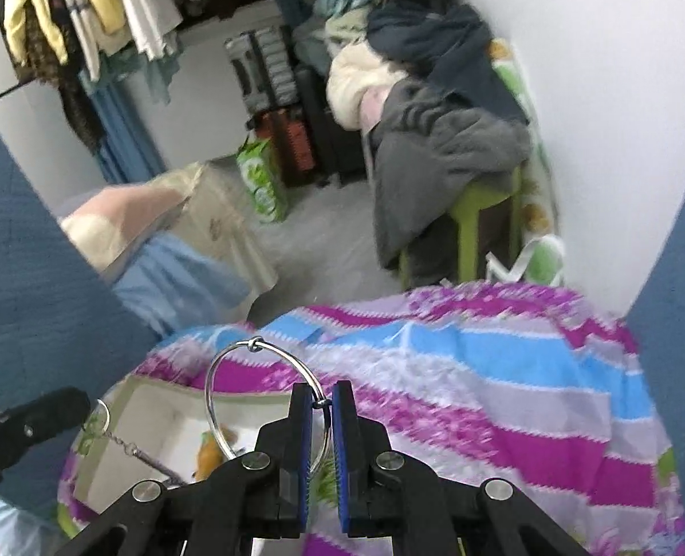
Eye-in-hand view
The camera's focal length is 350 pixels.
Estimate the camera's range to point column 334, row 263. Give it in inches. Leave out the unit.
50.4

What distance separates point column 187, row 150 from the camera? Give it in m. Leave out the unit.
2.220

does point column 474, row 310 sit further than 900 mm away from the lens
no

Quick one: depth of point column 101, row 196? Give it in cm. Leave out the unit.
51.1

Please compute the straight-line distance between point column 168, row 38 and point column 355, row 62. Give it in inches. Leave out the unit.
30.9

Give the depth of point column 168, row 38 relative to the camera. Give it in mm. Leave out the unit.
1068

